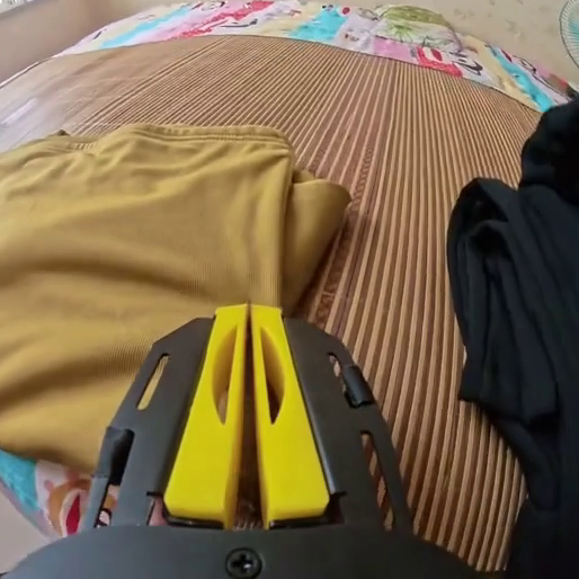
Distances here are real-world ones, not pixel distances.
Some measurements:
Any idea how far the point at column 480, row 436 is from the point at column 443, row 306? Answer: Roughly 92 mm
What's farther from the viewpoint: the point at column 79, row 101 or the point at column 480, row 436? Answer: The point at column 79, row 101
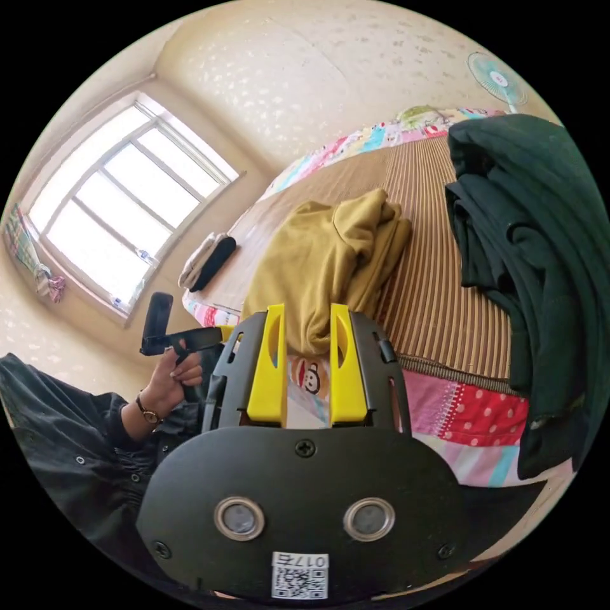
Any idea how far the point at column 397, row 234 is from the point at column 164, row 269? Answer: Roughly 1700 mm
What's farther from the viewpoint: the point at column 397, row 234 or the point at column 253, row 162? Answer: The point at column 253, row 162
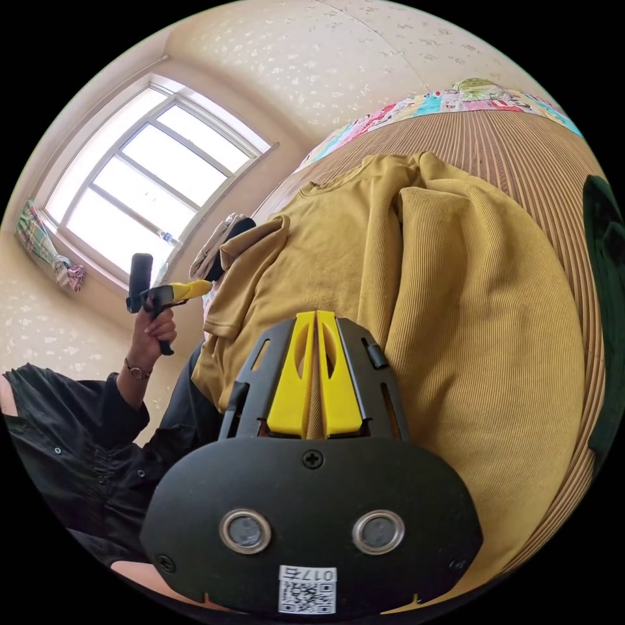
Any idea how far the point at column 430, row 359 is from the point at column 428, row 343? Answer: Roughly 9 mm
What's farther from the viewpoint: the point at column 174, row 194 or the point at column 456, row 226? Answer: The point at column 174, row 194
